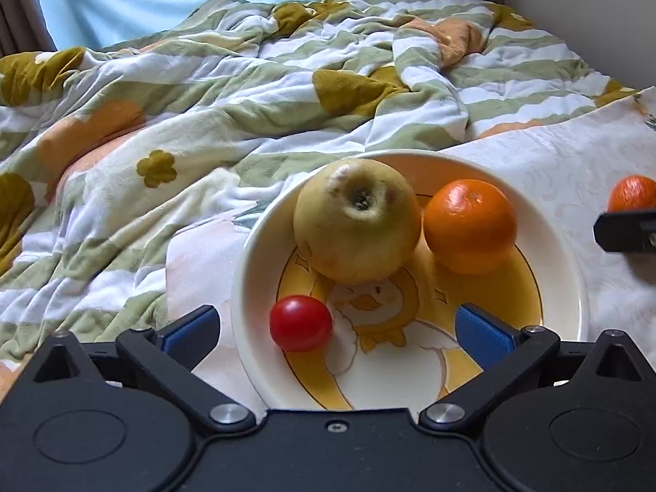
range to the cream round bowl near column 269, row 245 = 209 mm
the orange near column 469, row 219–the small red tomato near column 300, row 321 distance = 103 mm
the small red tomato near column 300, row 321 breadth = 31 mm
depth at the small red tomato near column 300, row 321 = 175 mm
